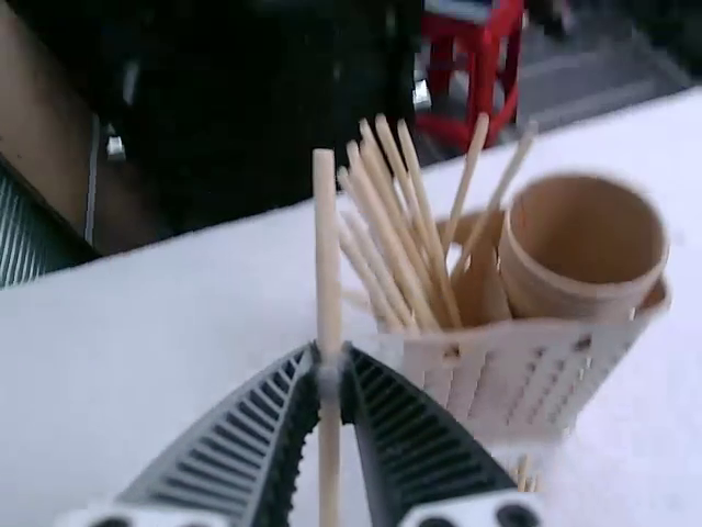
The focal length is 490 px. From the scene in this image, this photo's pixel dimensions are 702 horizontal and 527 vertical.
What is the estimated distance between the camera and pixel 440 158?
153.7 centimetres

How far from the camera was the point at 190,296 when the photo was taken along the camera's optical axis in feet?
1.528

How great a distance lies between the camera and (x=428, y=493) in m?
0.084

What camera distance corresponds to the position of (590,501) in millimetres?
332

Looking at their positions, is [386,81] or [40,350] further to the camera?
[386,81]

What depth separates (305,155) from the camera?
2.481 feet

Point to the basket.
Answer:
[527,374]

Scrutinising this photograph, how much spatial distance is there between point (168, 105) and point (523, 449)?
22.60 inches

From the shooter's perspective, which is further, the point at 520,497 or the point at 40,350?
the point at 40,350

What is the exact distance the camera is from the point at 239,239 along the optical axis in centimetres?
49.6

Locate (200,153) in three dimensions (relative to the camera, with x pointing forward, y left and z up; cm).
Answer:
(71.2, 21.8, 16.2)

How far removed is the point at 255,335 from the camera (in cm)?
43.0

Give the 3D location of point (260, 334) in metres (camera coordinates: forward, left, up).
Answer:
(0.430, 0.080, -0.060)

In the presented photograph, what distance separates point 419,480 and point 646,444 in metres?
0.337

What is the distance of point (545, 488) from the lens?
0.338m

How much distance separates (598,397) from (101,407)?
394 mm

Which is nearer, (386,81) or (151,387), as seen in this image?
(151,387)

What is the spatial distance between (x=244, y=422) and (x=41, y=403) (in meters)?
0.418
